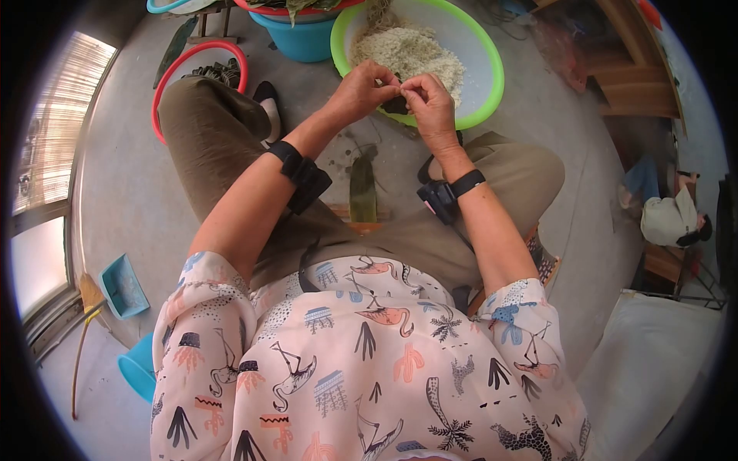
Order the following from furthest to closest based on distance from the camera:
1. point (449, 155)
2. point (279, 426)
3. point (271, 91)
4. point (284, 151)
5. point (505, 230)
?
point (271, 91) > point (449, 155) > point (505, 230) > point (284, 151) > point (279, 426)

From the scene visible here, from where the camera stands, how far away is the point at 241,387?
0.119 meters

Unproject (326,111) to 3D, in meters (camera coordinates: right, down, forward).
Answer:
(-0.054, -0.150, 0.267)

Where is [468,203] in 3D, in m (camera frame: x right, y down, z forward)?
(0.138, -0.039, 0.309)

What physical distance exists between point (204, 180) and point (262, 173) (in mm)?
107

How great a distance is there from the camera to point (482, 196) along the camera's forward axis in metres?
0.297

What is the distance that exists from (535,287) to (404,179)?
23.95 inches

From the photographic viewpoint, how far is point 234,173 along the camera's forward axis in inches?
10.66

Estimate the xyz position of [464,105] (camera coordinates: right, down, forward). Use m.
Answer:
(0.236, -0.314, 0.498)

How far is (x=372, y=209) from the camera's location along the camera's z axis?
755 mm

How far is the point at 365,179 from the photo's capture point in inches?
30.39

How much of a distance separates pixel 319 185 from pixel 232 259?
15.8 cm

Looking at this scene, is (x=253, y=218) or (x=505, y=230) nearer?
(x=253, y=218)

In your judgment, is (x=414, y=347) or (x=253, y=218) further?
(x=253, y=218)

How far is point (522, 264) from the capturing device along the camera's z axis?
10.23 inches

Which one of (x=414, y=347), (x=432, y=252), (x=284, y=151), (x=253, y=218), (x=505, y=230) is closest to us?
(x=414, y=347)

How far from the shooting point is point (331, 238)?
1.245 ft

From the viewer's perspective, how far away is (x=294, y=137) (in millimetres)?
255

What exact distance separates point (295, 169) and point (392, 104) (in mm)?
193

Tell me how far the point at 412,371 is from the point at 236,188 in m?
0.253

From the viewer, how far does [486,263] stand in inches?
11.86

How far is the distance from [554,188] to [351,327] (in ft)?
1.297

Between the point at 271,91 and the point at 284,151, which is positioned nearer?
the point at 284,151
